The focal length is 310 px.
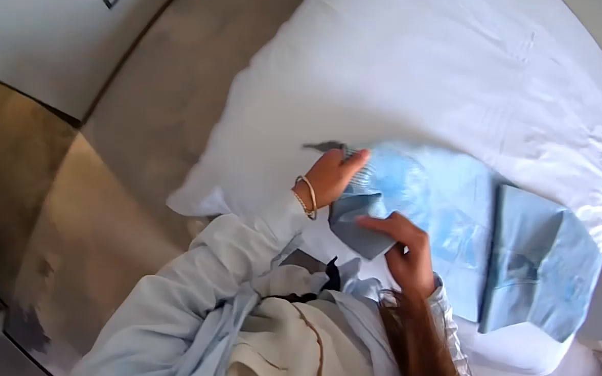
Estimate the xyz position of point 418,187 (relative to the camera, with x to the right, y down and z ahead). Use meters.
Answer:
(0.218, -0.004, 0.554)

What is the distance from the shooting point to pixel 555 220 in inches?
34.48

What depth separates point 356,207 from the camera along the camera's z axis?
45.2 centimetres

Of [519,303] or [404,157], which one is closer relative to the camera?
[404,157]

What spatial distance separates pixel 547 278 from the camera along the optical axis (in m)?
0.86

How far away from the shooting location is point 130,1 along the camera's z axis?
1.08 meters

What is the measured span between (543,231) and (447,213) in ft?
1.81

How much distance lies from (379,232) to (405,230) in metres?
0.03

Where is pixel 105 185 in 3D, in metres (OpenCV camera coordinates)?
(-0.905, -0.024, 1.260)

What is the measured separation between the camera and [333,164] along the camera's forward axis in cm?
41.3

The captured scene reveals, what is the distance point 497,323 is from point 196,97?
1.57 m

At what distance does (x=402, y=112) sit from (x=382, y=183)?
493 millimetres

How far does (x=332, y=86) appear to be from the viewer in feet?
2.77

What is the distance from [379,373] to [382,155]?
30.8 centimetres

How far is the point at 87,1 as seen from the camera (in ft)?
2.93

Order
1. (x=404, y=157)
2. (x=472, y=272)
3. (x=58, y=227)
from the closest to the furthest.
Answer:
(x=404, y=157) < (x=472, y=272) < (x=58, y=227)

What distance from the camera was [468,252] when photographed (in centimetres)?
80.7

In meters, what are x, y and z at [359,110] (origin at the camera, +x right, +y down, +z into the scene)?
(0.167, -0.216, 0.853)

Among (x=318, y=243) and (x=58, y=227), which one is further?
(x=58, y=227)

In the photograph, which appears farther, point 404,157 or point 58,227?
point 58,227

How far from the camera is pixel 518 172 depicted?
878mm

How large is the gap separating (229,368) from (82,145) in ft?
4.96

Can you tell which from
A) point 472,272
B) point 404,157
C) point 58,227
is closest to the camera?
point 404,157
